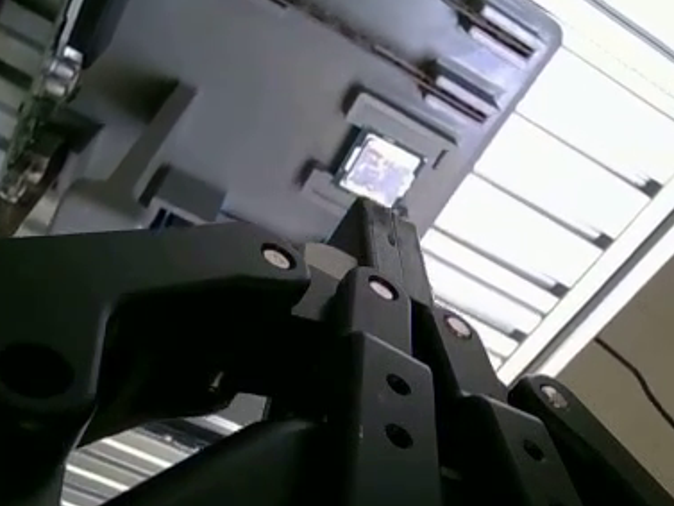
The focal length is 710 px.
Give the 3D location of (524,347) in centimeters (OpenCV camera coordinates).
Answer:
(11.8, 6.0, 44.2)

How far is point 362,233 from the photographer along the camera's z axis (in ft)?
0.477

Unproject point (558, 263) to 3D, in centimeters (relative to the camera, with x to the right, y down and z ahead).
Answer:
(12.9, 0.6, 41.0)

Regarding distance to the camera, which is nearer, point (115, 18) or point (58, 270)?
point (58, 270)

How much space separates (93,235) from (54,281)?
0.52 inches

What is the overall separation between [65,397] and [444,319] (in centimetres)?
7.3

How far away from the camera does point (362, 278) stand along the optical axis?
0.119 meters

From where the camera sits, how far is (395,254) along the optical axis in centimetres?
14.1

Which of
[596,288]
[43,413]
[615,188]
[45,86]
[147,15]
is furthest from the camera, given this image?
[596,288]

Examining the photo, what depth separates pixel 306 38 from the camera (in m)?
0.339

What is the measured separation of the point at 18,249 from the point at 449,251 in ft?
1.109

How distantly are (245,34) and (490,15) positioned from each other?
115 mm

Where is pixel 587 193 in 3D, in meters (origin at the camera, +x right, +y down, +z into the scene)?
(0.137, -0.032, 0.386)

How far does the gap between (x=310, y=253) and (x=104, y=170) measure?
27.8 centimetres

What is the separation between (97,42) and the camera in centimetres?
28.7

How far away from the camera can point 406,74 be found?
0.346 metres

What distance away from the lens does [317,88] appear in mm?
351

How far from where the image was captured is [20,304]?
0.076 metres

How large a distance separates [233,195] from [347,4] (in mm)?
117

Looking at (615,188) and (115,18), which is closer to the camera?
(115,18)

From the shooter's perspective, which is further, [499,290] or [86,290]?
[499,290]

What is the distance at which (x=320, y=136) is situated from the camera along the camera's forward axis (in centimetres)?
36.4

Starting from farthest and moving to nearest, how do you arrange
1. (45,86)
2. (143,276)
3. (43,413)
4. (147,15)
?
(147,15), (45,86), (143,276), (43,413)
